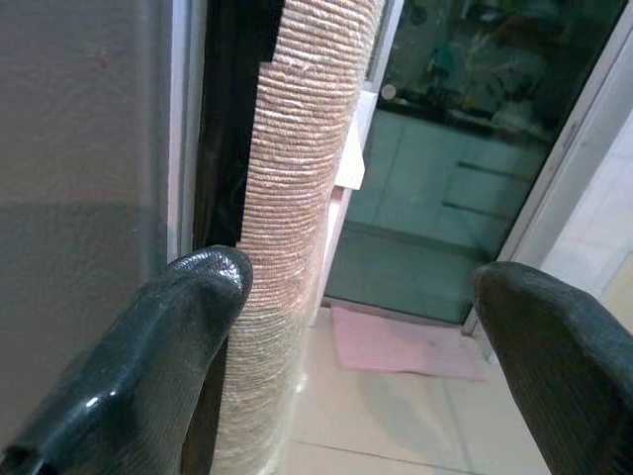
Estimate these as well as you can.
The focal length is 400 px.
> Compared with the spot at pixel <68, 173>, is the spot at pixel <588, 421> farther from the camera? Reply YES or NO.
NO
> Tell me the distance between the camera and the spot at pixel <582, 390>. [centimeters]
Looks like 6.3 cm.
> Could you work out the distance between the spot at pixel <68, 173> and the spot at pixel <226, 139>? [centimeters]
I get 4.0 cm.
